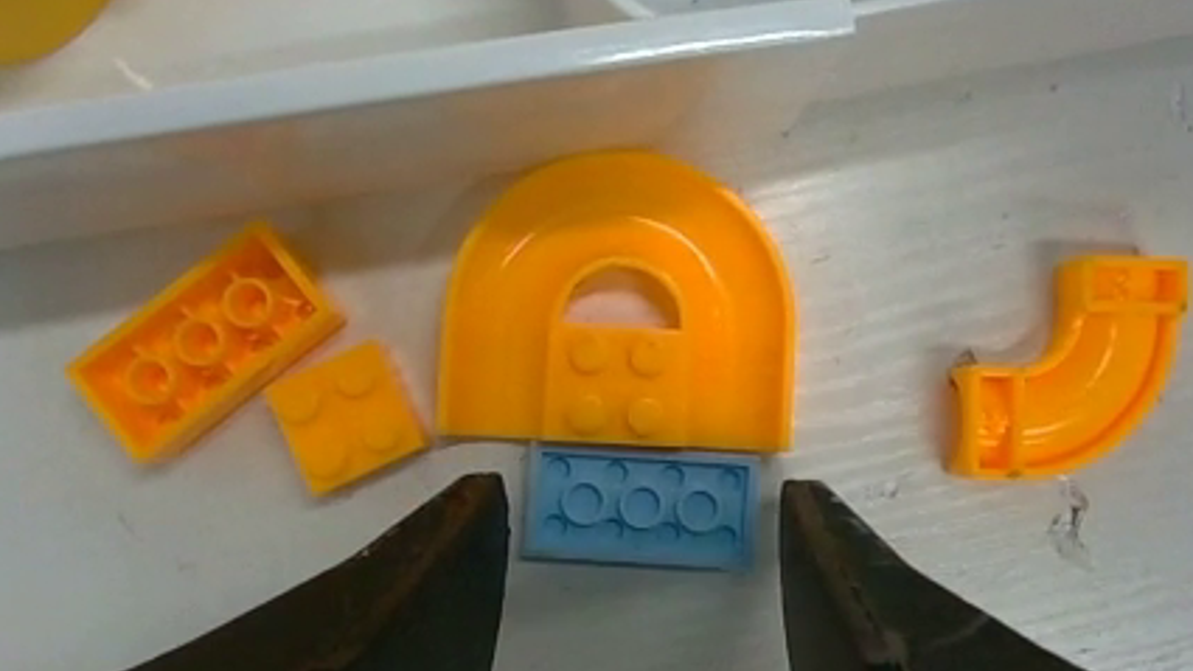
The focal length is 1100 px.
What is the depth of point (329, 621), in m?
0.094
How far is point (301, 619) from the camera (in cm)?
9.4
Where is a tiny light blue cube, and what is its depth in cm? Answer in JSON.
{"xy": [602, 506], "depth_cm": 15.1}
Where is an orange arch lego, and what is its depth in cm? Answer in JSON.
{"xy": [703, 380], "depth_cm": 15.1}
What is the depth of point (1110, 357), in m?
0.156
